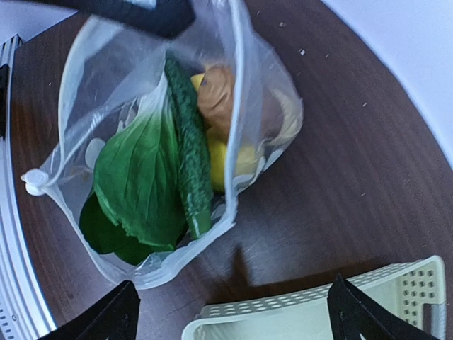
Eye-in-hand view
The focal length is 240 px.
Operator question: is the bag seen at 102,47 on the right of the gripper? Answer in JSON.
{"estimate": false}

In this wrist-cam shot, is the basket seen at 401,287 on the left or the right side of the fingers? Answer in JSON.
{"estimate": "right"}

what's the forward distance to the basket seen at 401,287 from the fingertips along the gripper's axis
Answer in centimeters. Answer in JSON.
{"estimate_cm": 9.7}

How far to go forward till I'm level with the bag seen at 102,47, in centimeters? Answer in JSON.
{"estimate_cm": 3.5}

